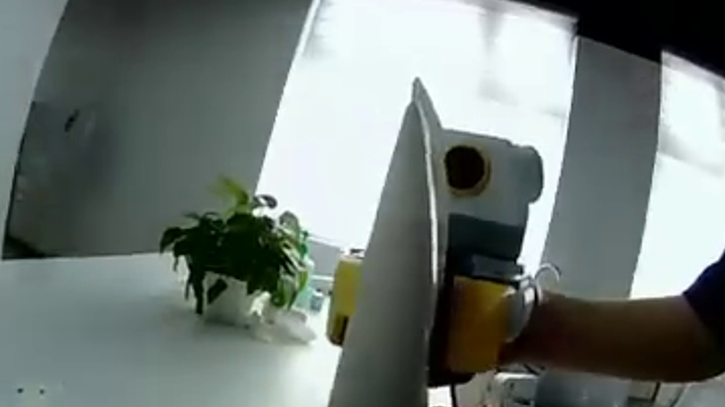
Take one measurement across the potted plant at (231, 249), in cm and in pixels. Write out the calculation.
True size ≈ 32.8 cm
Edges: (198, 214), (284, 306)
Size in pixels = √((284 - 198)² + (306 - 214)²) = 126 px
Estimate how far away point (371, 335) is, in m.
0.094
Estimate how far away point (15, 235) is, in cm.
293.4
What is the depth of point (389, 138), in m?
2.552
